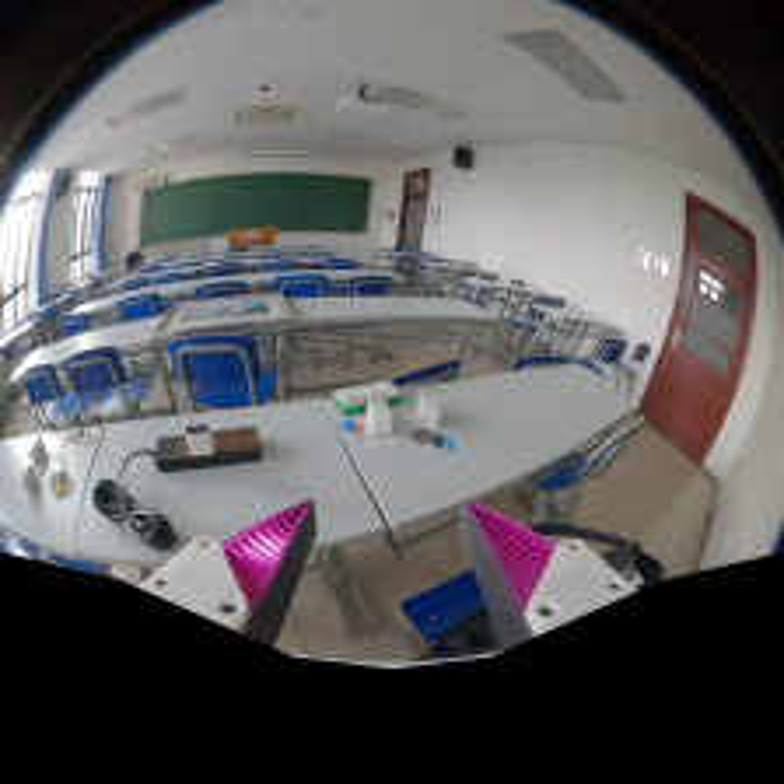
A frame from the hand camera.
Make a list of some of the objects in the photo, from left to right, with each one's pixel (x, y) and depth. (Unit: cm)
1. white small box: [197, 435], 45.0 cm
2. green chalkboard: [201, 208], 471.9 cm
3. blue chair: [222, 372], 103.1 cm
4. blue chair: [232, 288], 166.7 cm
5. blue chair: [292, 285], 192.5 cm
6. blue chair: [362, 285], 215.0 cm
7. white small box: [379, 421], 64.0 cm
8. red door: [414, 183], 574.2 cm
9. blue chair: [428, 372], 91.3 cm
10. white small box: [428, 414], 68.7 cm
11. black wall speaker: [460, 155], 404.0 cm
12. blue chair: [540, 502], 106.7 cm

